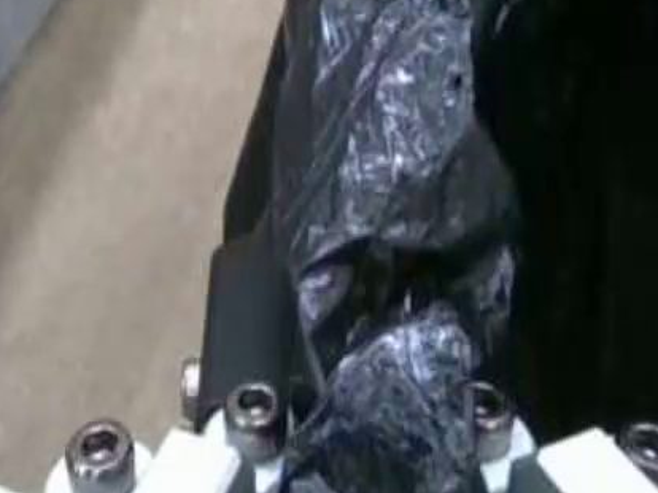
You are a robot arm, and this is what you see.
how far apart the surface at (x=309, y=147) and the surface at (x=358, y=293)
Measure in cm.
2.0 centimetres.
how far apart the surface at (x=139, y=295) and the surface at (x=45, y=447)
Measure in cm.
8.7 centimetres.
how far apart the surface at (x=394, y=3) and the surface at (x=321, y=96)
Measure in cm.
1.6 centimetres.
